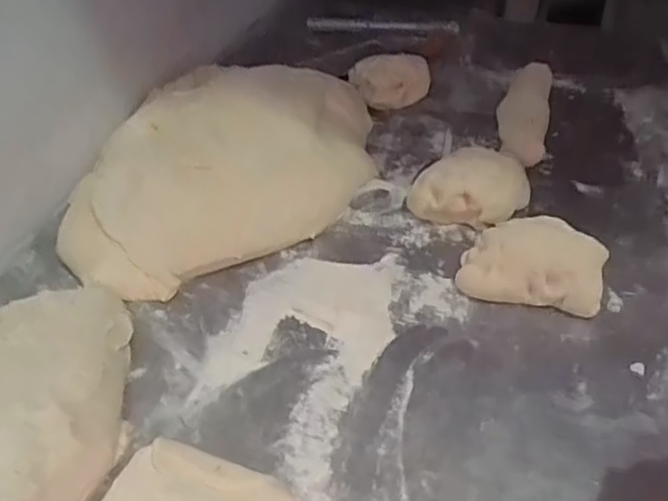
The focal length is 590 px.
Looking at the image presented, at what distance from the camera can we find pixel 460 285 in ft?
2.17

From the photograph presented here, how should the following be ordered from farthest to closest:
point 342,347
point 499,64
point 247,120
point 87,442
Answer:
point 499,64 > point 247,120 > point 342,347 > point 87,442

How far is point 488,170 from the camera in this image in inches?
27.66

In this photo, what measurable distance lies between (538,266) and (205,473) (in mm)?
392

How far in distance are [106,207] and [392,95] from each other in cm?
48.8

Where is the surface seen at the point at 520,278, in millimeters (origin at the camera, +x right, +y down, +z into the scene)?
(199, 30, 631)

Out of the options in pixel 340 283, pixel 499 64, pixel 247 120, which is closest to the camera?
pixel 340 283

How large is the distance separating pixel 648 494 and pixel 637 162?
1.568 feet

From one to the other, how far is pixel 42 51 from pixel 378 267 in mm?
724

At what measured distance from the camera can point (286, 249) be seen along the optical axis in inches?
28.40

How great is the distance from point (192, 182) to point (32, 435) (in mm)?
327

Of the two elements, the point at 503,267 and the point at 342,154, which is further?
the point at 342,154

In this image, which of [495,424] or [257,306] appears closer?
[495,424]

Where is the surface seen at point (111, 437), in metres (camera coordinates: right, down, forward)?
(-0.197, 0.165, 0.522)

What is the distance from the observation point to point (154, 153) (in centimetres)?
69.2

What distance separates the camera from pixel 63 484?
0.47 meters

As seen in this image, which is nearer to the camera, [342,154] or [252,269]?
[252,269]

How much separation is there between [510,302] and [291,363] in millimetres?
247

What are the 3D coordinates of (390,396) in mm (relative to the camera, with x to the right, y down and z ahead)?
(54, 141, 568)

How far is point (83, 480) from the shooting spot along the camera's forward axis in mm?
484

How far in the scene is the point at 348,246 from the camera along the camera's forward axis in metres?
0.72

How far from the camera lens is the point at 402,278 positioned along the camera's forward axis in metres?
0.68

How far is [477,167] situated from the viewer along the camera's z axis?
708 millimetres
